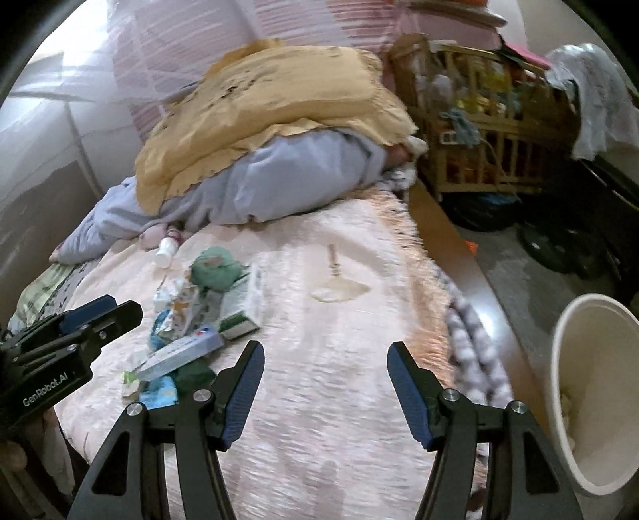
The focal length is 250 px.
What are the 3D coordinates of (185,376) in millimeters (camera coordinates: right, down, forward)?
(-145, 98, 220)

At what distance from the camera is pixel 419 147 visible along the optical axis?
0.41 meters

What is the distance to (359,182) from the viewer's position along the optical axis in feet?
1.31

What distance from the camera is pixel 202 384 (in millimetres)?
225

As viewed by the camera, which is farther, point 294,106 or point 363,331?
point 294,106

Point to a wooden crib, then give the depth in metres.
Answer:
(479, 120), 0.629 metres

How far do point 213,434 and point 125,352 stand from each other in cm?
42.1

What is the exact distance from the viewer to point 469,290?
0.25 meters

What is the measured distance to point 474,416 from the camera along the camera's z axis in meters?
0.06

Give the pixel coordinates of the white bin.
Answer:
(591, 384)

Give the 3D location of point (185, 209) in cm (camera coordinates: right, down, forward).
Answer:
(-31.0, -16.8, 48.2)

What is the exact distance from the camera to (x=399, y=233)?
31.1 cm

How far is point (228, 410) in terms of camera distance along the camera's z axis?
7.1 centimetres

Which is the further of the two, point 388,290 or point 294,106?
point 294,106

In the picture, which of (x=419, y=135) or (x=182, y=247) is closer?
(x=182, y=247)

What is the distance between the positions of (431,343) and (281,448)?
0.16m

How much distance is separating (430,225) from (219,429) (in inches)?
14.45

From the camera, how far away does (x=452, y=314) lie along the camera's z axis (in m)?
0.20

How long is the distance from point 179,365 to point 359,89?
0.49 meters
